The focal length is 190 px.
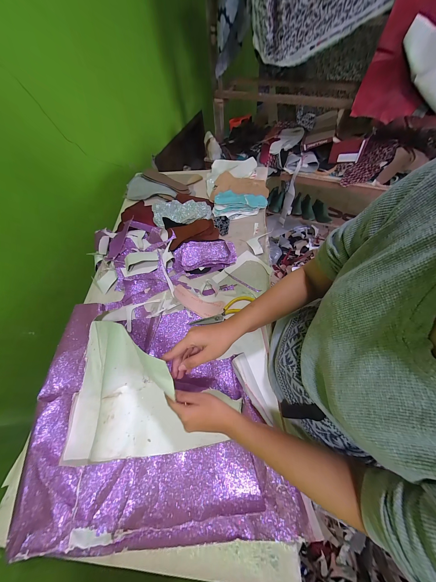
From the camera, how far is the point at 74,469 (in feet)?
1.310

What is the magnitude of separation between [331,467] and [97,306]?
617 millimetres

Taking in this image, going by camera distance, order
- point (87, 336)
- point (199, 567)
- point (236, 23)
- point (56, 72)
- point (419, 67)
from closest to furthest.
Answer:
point (199, 567) < point (87, 336) < point (419, 67) < point (236, 23) < point (56, 72)

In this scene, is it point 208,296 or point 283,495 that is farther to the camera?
point 208,296

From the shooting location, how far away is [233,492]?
38.6 centimetres

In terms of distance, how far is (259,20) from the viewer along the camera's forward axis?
75.6cm

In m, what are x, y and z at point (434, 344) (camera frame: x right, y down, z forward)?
(0.180, 0.045, 0.160)

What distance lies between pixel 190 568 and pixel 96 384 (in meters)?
0.397

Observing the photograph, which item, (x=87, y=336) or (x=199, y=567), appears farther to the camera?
(x=87, y=336)

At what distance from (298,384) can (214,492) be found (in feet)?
0.935

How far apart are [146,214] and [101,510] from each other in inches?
32.84

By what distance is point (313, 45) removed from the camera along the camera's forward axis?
75.4 cm

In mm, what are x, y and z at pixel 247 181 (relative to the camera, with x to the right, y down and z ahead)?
(123, -454, 798)

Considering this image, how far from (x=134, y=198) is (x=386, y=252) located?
0.919 meters

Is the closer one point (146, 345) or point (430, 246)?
point (430, 246)

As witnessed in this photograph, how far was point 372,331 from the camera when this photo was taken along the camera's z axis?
0.209 meters

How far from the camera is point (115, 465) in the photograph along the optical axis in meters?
0.418

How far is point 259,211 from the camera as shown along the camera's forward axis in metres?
0.751

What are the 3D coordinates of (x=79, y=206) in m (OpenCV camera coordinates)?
(-0.790, -0.481, 1.095)

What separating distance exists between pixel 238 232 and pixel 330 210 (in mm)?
1101

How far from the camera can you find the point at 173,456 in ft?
1.398

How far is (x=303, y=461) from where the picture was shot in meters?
0.282

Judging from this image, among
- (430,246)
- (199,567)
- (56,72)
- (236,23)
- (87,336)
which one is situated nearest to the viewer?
(430,246)
